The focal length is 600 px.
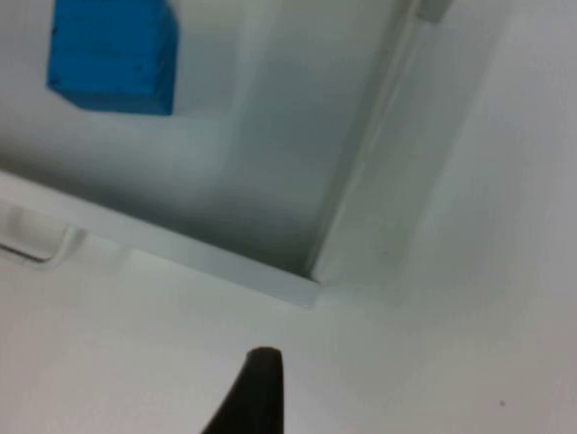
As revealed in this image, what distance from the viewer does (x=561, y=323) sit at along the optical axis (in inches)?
10.41

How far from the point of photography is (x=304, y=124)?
25.7 centimetres

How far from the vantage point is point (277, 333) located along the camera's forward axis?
0.26m

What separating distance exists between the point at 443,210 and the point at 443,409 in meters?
0.09

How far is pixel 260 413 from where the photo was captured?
0.282 ft

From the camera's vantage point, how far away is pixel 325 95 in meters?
0.26

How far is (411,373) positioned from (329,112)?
4.63 inches

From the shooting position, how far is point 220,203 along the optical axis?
0.26 meters

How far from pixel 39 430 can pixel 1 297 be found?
0.190 ft

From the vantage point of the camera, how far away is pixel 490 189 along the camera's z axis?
266 millimetres

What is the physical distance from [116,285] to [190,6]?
0.399 ft

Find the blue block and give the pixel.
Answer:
[113,47]

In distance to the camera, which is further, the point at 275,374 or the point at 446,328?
the point at 446,328

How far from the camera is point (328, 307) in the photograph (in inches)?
10.26

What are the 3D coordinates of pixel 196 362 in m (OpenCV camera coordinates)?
(-0.039, 0.062, 0.256)

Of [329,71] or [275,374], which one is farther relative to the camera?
[329,71]

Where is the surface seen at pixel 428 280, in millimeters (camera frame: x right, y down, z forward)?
(61, 28, 263)
